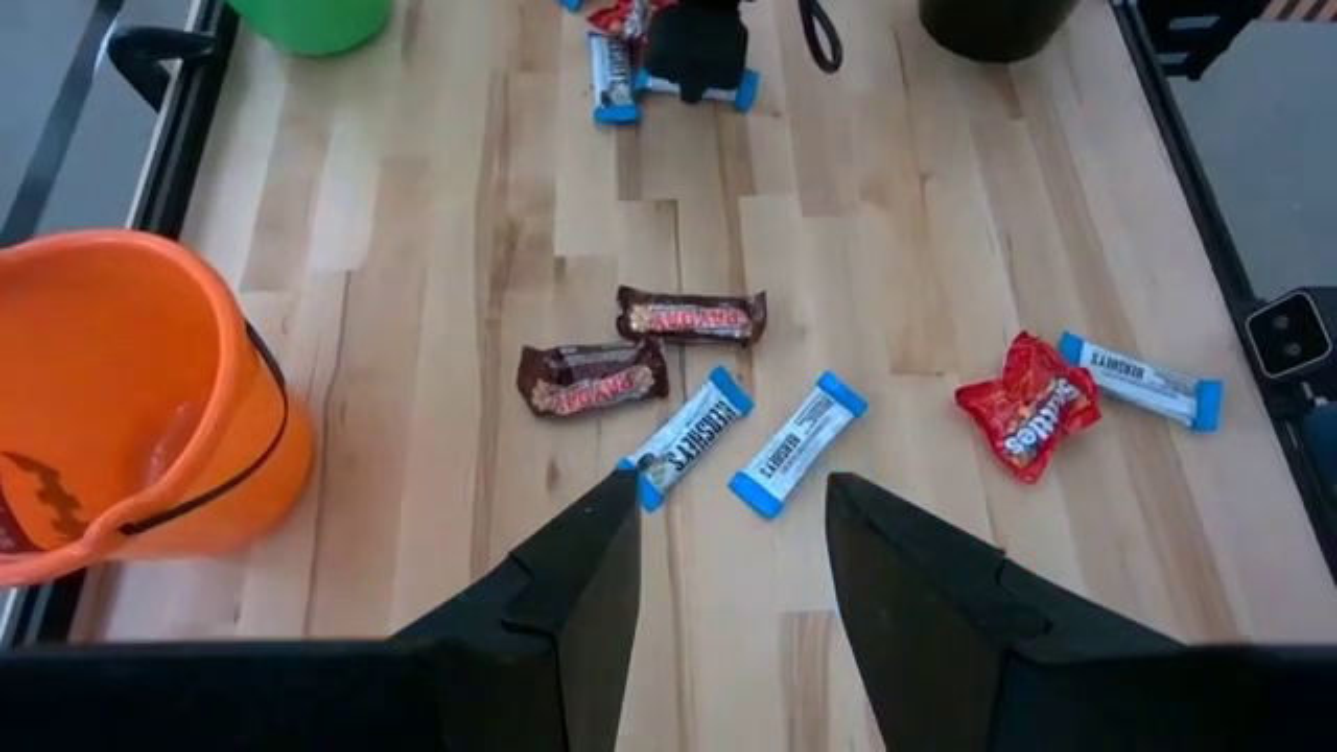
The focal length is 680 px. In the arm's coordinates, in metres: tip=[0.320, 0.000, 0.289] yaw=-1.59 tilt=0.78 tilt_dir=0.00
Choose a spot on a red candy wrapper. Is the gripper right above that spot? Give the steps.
Red candy wrapper: at (1033, 406)
Going straight down, the gripper lands at: (708, 636)
Offset right in the image: about 0.196 m
Offset up in the image: about 0.125 m
Image right, in the arm's axes = (cos(yaw), sin(yaw)) = (cos(-1.59), sin(-1.59)) = (-0.019, -1.000)
Image up, in the arm's axes = (-sin(yaw), cos(yaw)) = (1.000, -0.019)
Move = offset right * image right + offset up * image up = 0.196 * (-0.019, -1.000) + 0.125 * (1.000, -0.019) = (0.121, -0.198) m
Target = tip + move = (0.320, 0.000) + (0.121, -0.198) = (0.441, -0.198) m
Length of the move = sqrt(0.121^2 + (-0.198)^2) = 0.232 m
Lined up (within 0.02 m)? 0.232 >= 0.02, so no
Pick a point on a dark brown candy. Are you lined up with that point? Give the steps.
Dark brown candy: at (577, 377)
Going straight down, the gripper lands at: (708, 636)
Offset right in the image: about -0.077 m
Offset up in the image: about 0.149 m
Image right, in the arm's axes = (cos(yaw), sin(yaw)) = (cos(-1.59), sin(-1.59)) = (-0.019, -1.000)
Image up, in the arm's axes = (-sin(yaw), cos(yaw)) = (1.000, -0.019)
Move = offset right * image right + offset up * image up = -0.077 * (-0.019, -1.000) + 0.149 * (1.000, -0.019) = (0.150, 0.074) m
Target = tip + move = (0.320, 0.000) + (0.150, 0.074) = (0.470, 0.074) m
Length of the move = sqrt(0.150^2 + 0.074^2) = 0.167 m
Lined up (within 0.02 m)? 0.167 >= 0.02, so no
